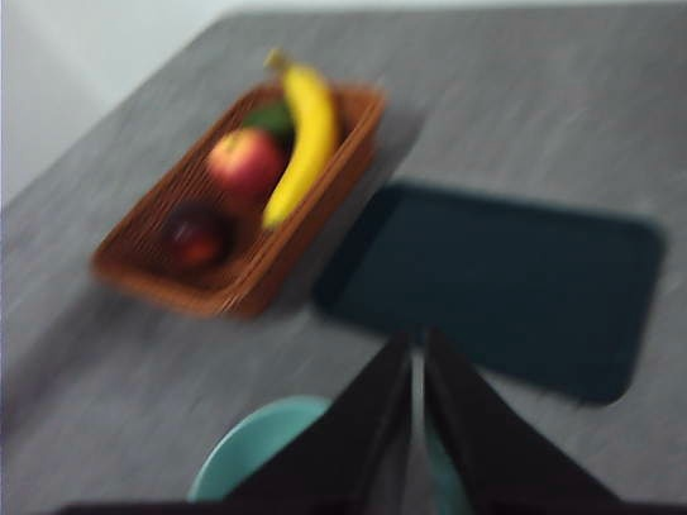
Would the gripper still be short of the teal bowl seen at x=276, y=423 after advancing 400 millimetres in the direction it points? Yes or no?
no
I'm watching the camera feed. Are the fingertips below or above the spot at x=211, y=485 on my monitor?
above
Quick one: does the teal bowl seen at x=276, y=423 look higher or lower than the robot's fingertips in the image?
lower
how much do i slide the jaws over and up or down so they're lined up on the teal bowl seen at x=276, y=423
left: 94 millimetres / down: 203 millimetres
